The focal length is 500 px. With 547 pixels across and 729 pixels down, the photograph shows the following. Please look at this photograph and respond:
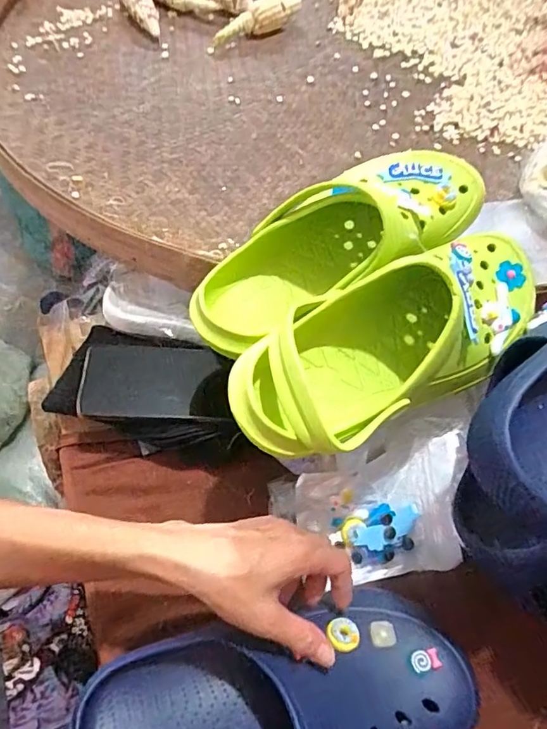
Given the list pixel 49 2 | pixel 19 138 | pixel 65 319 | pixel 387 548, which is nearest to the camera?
pixel 387 548

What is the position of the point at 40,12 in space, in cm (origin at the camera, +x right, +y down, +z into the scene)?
(-42.0, -63.5, 90.3)

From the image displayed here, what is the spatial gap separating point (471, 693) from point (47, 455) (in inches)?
17.54

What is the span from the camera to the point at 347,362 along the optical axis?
0.398m

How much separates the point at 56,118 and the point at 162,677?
0.745 meters

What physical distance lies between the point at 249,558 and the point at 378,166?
1.158 feet

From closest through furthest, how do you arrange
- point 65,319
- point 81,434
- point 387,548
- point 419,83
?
point 387,548
point 81,434
point 65,319
point 419,83

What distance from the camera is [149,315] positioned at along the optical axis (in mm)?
529

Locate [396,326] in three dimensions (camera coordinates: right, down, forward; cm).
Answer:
(10.5, -3.2, 42.7)

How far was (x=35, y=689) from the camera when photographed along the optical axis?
0.413 m

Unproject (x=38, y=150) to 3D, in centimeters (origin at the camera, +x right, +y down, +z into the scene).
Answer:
(-33.4, -30.4, 71.4)

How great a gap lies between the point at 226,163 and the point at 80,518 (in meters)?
0.540

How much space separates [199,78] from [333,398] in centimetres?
67.7

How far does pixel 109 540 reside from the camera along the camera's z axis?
1.053ft

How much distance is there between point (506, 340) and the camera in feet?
1.337

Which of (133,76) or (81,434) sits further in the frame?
(133,76)

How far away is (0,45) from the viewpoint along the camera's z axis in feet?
2.700

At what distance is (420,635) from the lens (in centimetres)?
38.0

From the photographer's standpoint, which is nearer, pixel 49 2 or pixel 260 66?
pixel 260 66

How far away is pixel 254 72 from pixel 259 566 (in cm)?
78.3

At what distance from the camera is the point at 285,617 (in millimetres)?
329

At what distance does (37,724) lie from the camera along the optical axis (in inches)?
15.10

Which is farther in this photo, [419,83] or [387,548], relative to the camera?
[419,83]
